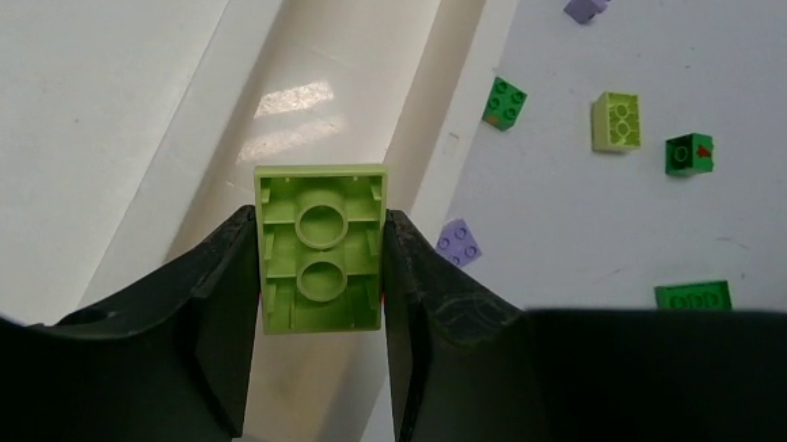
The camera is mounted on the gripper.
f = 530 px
**If this photo were flipped upside down, would the yellow-green lego at pixel (616, 128) appear below the green brick at pixel (320, 213)?
[A] no [B] yes**
[B] yes

**Which direction should the green brick at pixel (320, 213) be pushed, toward the camera or away from the camera, so it ends up the same distance from the lens as the dark green lego at pixel (688, 152)?
[A] toward the camera [B] away from the camera**
[B] away from the camera

**Suppose the green brick at pixel (320, 213) is moved to where the dark green lego at pixel (688, 152) now sits. Which way does it go in the image, left or right?
[A] left [B] right**
[B] right

**Suppose both were swapped for identical balls at the same spots. Which ball would appear tinier, the green brick at pixel (320, 213) or the yellow-green lego at pixel (616, 128)?
[A] the green brick [B] the yellow-green lego**
[B] the yellow-green lego

**If the arm must stay on the far side of the green brick at pixel (320, 213) from the yellow-green lego at pixel (616, 128), which side of the green brick at pixel (320, 213) should it be on, left or right?
[A] left [B] right**
[A] left

**If this photo were cut into a left photo and a right photo, which one, right or left, would the dark green lego at pixel (688, 152) mostly fit into?
[A] left [B] right**
[B] right

